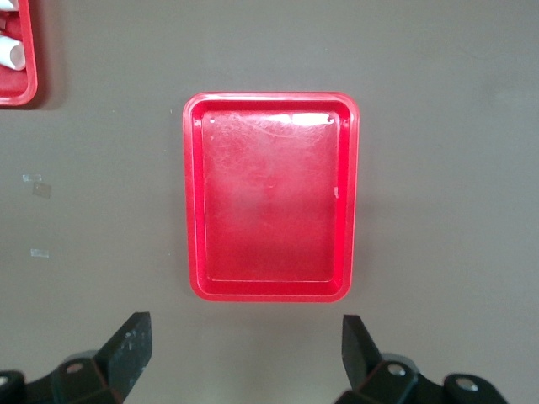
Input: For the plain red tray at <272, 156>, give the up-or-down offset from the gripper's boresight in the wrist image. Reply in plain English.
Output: Relative to where the jaws point in the wrist view, the plain red tray at <272, 156> is 9.3 centimeters up.
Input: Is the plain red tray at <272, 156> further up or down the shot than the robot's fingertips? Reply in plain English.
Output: The plain red tray at <272, 156> is further up in the shot.
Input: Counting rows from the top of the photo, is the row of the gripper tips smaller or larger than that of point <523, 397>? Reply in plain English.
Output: The row number is smaller for the gripper tips.
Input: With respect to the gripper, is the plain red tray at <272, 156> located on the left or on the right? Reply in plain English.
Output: Horizontally, the plain red tray at <272, 156> is offset from the gripper to the right.
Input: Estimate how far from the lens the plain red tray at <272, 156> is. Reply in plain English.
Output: The camera is separated from the plain red tray at <272, 156> by 52.7 centimeters.
